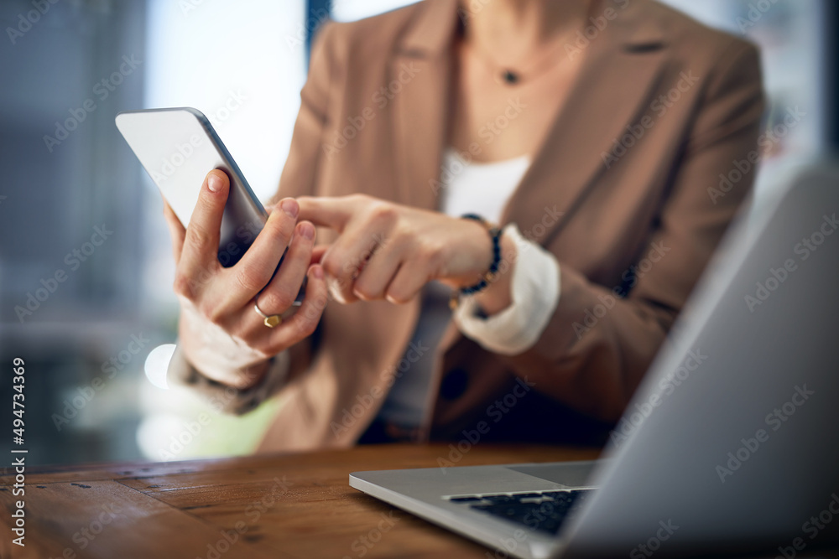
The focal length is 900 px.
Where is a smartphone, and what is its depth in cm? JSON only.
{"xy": [188, 168], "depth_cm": 56.8}
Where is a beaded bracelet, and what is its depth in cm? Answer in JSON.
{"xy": [492, 266], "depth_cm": 72.4}
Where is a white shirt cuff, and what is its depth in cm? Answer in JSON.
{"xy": [523, 306], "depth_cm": 74.5}
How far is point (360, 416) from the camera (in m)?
0.88
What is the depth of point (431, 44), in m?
0.96
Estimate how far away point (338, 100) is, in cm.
97.4
